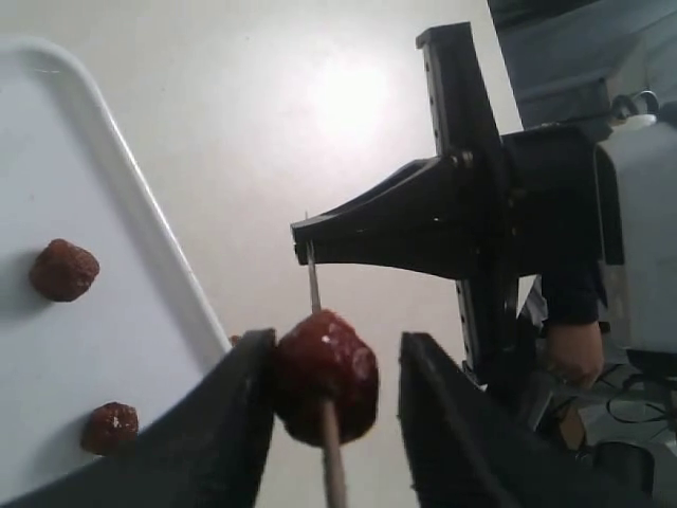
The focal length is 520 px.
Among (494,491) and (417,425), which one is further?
(417,425)

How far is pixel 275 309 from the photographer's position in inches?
14.93

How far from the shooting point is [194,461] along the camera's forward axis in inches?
2.68

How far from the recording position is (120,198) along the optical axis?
29.3 cm

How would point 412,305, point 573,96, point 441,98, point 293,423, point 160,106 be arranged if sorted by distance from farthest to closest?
point 573,96 → point 412,305 → point 160,106 → point 441,98 → point 293,423

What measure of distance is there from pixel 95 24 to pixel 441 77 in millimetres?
215

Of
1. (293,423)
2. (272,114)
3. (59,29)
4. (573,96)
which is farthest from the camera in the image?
(573,96)

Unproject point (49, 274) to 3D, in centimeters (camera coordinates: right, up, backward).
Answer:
(-13.3, -2.0, -24.3)

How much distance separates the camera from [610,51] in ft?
8.403

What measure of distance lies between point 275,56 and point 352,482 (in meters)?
0.346

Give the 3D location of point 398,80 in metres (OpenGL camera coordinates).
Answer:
(0.065, 0.157, -0.550)

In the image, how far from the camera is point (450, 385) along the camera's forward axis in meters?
0.092

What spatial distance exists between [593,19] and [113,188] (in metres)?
2.999

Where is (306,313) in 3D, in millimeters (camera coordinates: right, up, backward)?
(-24, -65, -403)

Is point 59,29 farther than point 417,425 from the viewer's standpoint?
Yes

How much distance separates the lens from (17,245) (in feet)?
0.825

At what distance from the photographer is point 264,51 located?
40.1cm

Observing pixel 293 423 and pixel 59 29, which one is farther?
pixel 59 29

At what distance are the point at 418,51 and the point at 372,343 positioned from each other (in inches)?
13.10

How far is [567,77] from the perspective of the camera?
8.517 ft

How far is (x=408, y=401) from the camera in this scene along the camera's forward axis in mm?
120

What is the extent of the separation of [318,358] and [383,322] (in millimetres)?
382
